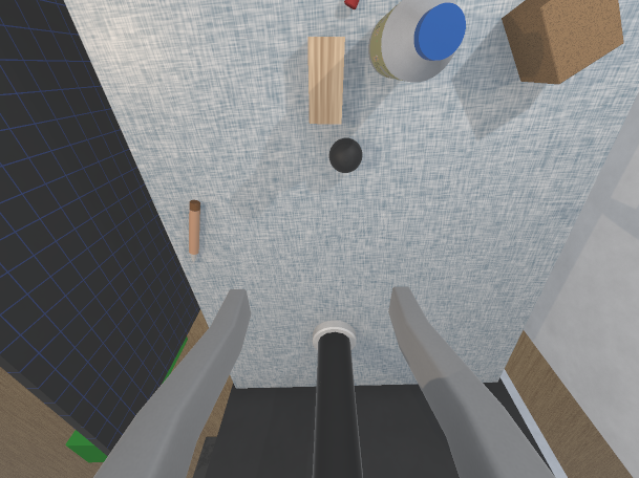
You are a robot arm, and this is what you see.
Prompt: Give the straight-line distance between the ball and the tool tip.
Response: roughly 25.7cm

Prompt: Compute the lateral displacement of the marker at x=194, y=229 from the center of the fingertips.
Response: left by 19.1cm

Prompt: Does the end effector have to travel left to line up with the bottle? (yes/no)
Response: no

Prompt: I want to know how far the box at x=561, y=37 is from the camera.
Response: roughly 25.0cm

Prompt: what sideways move puts the gripper in line with the box at x=561, y=37?
Response: right by 22.1cm

Prompt: Looking at this frame, how far are the fingertips from the block at x=325, y=79?
Response: roughly 28.0cm

